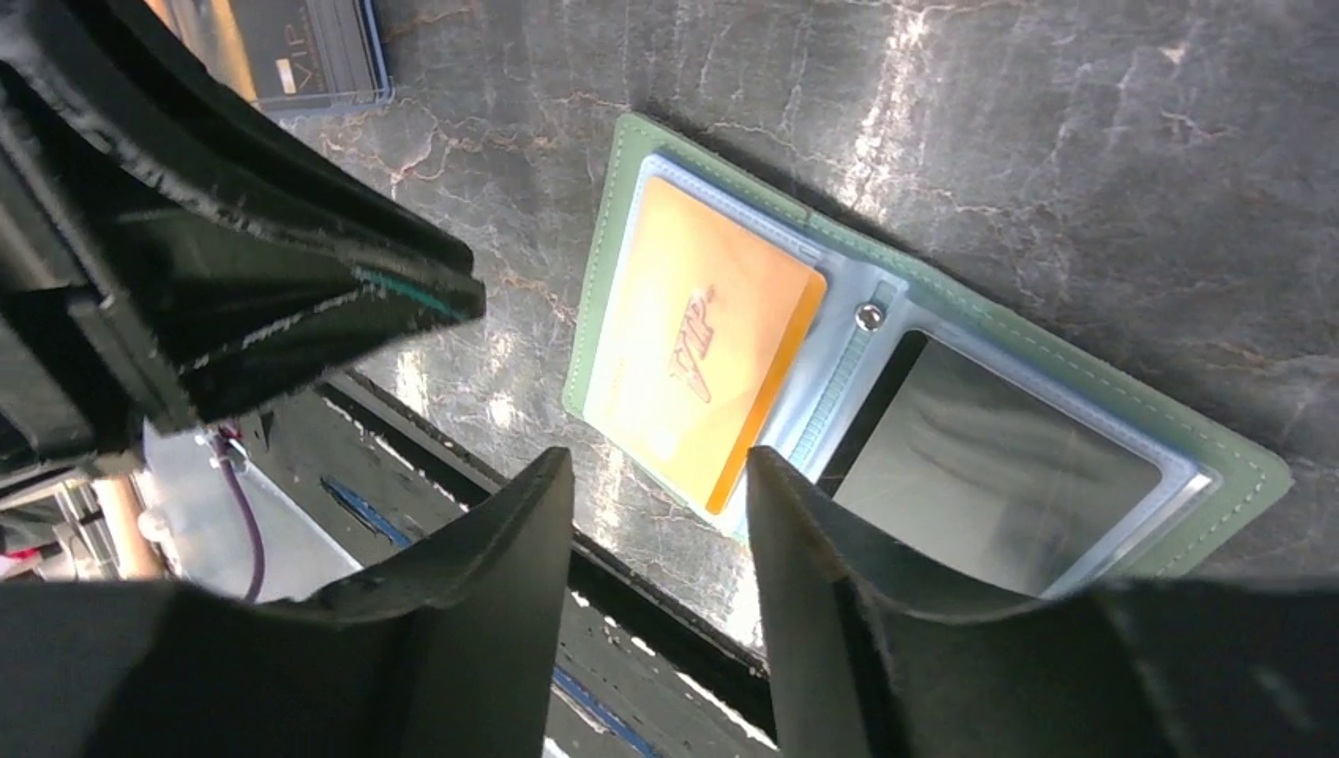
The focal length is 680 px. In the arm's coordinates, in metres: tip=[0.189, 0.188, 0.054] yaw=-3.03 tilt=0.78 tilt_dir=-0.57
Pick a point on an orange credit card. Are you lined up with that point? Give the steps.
Orange credit card: at (712, 299)
Going straight down, the gripper lands at: (756, 395)
Offset right in the picture ≈ -0.012 m
Offset up in the picture ≈ 0.025 m
Picture right, in the arm's axes = (cos(yaw), sin(yaw)) = (cos(-3.03), sin(-3.03)) = (-0.994, -0.111)
Picture up, in the arm's axes = (-sin(yaw), cos(yaw)) = (0.111, -0.994)
Move = offset right × picture right + offset up × picture up = -0.012 × (-0.994, -0.111) + 0.025 × (0.111, -0.994) = (0.015, -0.024) m
Target = tip + move = (0.189, 0.188) + (0.015, -0.024) = (0.204, 0.164) m
Length of the move = √(0.015² + (-0.024)²) = 0.028 m
Lined up (within 0.02 m)? 0.028 ≥ 0.02, so no
